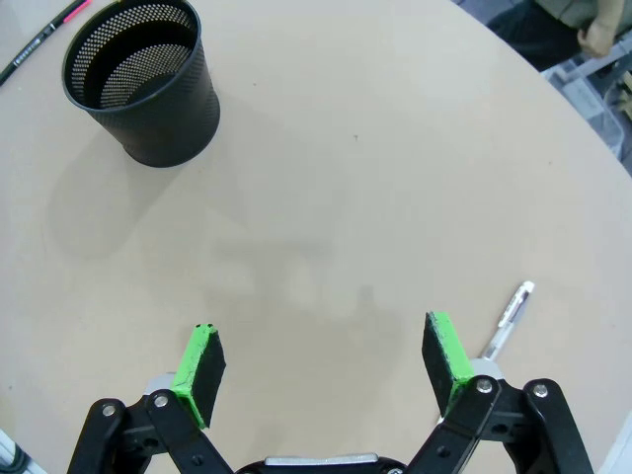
Q: In this picture, how far from the camera is the spot at pixel <171, 412>?
A: 8.2 cm
Q: If I drew a straight line from the pale grey-white pen near <506, 322> to the holder near <149, 83>, how long would it be?
A: 34.3 cm
Q: What depth does the camera see the pale grey-white pen near <506, 322> at?
A: 26.5 cm
Q: How far away does the holder near <149, 83> sit from the point where this was shot?
A: 23.7 cm
